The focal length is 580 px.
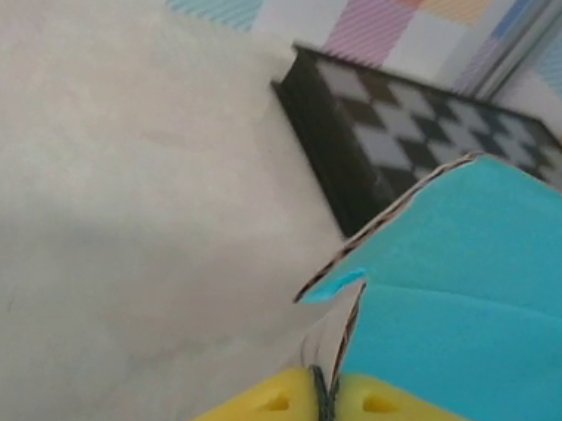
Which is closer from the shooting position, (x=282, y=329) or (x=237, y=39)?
(x=282, y=329)

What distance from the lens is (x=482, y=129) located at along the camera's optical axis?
55.7 cm

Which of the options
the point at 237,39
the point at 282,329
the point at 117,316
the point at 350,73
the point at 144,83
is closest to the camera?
the point at 117,316

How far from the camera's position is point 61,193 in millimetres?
316

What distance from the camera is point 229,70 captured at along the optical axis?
19.25 inches

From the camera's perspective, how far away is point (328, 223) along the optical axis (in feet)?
1.332

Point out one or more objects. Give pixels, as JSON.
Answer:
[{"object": "paper box", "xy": [525, 322]}]

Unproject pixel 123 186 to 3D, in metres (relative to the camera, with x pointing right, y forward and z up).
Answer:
(-0.089, 0.341, 0.014)

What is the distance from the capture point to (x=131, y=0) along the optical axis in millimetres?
495

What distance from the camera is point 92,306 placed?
277 mm

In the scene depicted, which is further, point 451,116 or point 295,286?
point 451,116

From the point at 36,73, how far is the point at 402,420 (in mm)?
362

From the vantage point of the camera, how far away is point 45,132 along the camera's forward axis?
0.342 meters

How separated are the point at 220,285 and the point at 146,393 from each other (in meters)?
0.078

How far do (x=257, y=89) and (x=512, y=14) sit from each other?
372 mm

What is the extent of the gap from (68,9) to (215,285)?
257 mm

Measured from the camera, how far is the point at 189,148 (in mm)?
391

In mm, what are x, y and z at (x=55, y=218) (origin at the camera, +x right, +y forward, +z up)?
(-113, 303, -4)
